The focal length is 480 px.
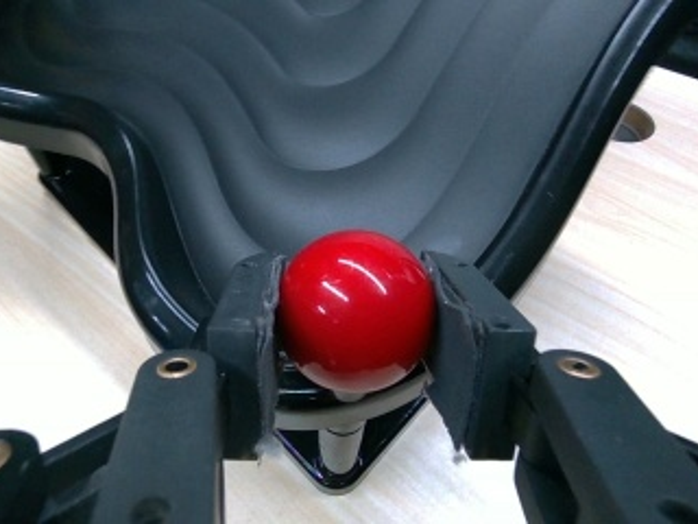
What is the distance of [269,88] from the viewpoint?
191 mm

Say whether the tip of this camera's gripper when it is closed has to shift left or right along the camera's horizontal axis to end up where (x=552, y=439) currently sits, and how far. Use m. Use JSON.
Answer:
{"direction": "right", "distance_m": 0.027}

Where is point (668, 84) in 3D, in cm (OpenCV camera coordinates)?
(24.2, -13.6, 38.1)

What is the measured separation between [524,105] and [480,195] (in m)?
0.030

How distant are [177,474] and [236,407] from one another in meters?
0.026

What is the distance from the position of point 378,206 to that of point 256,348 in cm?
10.2

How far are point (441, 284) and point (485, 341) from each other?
0.071 feet

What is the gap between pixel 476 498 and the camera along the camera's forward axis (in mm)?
204

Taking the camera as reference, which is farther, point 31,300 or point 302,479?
point 31,300

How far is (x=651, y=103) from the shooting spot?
0.366 metres

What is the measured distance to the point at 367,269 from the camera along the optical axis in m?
0.091

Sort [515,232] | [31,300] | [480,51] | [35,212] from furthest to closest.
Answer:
[35,212] > [31,300] > [480,51] > [515,232]

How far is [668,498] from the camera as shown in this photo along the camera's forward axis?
4.9 centimetres

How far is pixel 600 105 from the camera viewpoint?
0.134 meters

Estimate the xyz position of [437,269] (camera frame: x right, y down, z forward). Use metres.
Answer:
(0.018, 0.002, 0.099)

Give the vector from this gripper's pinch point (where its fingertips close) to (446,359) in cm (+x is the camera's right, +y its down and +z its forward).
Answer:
(1.8, 1.1, -2.5)

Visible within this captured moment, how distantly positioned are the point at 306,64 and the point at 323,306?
0.436ft

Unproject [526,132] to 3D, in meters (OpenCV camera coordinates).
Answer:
(0.053, -0.039, 0.148)

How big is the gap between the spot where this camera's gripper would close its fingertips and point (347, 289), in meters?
0.024

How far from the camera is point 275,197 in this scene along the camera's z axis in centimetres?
17.7

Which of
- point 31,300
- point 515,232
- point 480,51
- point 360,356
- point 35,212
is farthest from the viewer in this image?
point 35,212

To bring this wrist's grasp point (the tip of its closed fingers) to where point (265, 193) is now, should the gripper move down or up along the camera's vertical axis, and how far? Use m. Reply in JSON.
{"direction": "up", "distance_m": 0.033}

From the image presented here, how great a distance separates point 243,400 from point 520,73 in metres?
0.132

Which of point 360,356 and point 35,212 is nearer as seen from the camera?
point 360,356

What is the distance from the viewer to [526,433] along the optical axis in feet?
0.240

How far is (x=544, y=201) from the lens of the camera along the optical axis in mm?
137
